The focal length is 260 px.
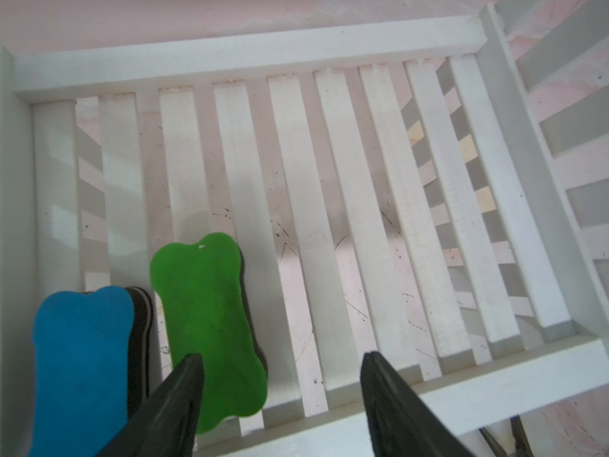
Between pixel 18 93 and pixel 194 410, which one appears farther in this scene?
pixel 18 93

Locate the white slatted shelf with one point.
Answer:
(337, 197)

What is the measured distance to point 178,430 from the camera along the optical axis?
74 mm

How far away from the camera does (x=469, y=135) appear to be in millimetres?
176

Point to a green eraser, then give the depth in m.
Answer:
(206, 324), 0.103 m

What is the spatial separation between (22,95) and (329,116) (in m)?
0.161

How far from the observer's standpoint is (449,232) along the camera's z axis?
0.513 feet

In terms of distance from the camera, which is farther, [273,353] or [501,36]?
[501,36]

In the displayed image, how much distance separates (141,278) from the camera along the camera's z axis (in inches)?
4.66

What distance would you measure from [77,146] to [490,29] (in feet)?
0.828

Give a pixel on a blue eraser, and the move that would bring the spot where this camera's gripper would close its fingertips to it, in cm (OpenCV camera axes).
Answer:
[80,355], offset (-7.9, -0.2, -0.3)

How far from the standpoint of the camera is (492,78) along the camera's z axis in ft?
0.566

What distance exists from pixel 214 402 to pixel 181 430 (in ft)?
0.081

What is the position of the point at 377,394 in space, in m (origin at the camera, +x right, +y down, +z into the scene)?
(0.023, 0.050, 0.087)

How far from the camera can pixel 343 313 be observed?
133mm

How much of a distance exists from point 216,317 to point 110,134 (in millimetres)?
107

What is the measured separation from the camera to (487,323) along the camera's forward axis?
14.8 centimetres

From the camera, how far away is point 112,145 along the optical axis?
126 millimetres

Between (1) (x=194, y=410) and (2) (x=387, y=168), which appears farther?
(2) (x=387, y=168)

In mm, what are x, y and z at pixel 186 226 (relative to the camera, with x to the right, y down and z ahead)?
(-61, -1, 126)
